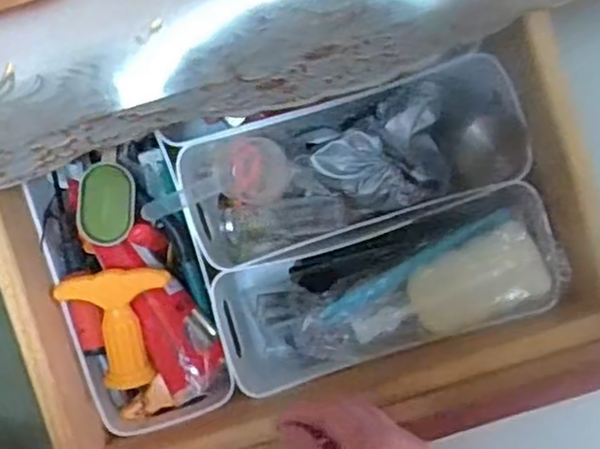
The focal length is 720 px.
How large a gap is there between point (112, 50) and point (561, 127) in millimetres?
290

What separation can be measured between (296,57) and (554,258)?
0.25 meters

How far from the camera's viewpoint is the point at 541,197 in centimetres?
48.3

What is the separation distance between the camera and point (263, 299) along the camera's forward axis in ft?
1.76

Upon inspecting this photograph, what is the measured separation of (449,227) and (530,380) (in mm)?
114

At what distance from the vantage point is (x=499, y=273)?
1.508 feet

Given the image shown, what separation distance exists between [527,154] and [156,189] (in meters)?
0.26

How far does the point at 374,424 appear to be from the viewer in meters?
0.36

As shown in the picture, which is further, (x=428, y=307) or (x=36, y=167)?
(x=428, y=307)

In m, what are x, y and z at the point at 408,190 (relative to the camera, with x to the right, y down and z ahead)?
(0.075, -0.024, 0.493)

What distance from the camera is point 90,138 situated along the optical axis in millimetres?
377

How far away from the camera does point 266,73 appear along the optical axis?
0.35 metres

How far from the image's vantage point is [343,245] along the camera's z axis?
50.2cm

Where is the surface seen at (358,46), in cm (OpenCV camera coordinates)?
(2.9, -8.7, 35.0)

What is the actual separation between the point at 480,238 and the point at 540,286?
0.05 meters

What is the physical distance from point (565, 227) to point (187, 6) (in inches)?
11.74

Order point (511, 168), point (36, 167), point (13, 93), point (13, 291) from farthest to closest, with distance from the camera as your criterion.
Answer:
1. point (511, 168)
2. point (13, 291)
3. point (36, 167)
4. point (13, 93)

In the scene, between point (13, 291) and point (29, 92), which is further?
point (13, 291)

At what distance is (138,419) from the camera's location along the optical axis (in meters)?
0.51

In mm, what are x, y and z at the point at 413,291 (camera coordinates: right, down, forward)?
(76, 45, 480)

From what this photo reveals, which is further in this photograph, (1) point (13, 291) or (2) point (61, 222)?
(2) point (61, 222)

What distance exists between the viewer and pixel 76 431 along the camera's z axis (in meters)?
0.46

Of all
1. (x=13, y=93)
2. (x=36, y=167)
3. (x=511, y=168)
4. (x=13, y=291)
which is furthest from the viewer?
(x=511, y=168)
